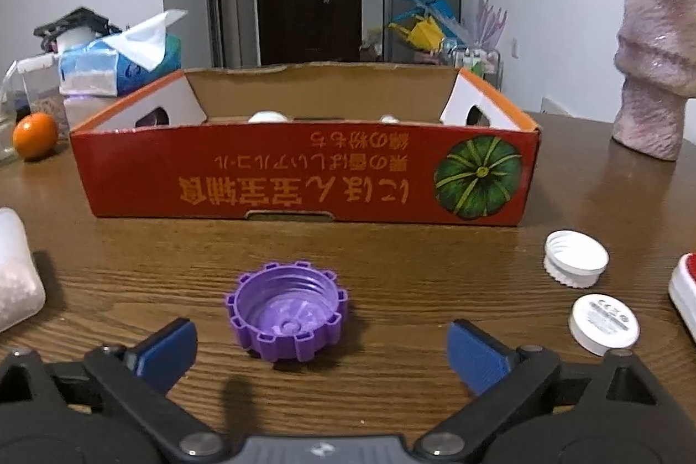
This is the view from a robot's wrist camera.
Prompt: Width of the purple ridged plastic cap greater than 12 centimeters?
Response: nope

Prompt: From the pink vase at (x=653, y=107), how far is the purple ridged plastic cap at (x=284, y=309) (cm)? Leave out the unit.
Response: 50.7

Prompt: Camera-to-purple ridged plastic cap range (cm)? Leave out the unit.
Response: 19.3

Prompt: Which is more close to camera, the pink vase or the red cardboard box?
Response: red cardboard box

